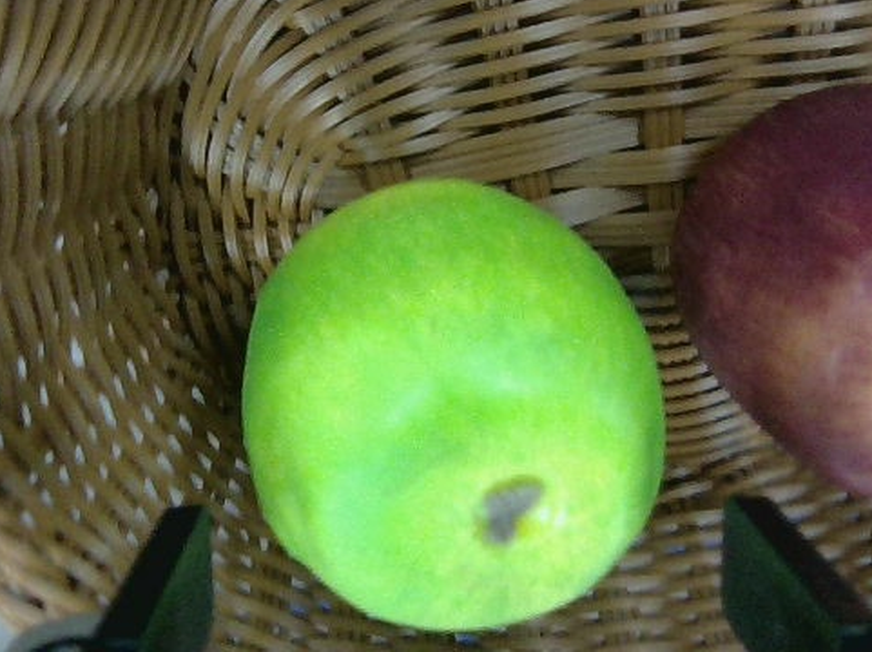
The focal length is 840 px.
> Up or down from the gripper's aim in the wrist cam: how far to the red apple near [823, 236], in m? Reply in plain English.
Approximately 0.055 meters up.
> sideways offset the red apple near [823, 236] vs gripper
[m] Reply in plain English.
Probably 0.063 meters to the right.
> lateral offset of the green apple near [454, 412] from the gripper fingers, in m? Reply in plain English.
Around 0.003 meters to the left.
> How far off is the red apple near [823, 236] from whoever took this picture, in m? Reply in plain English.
The red apple near [823, 236] sits about 0.148 meters away.
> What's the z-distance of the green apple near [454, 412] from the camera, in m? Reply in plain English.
The depth is 0.139 meters.
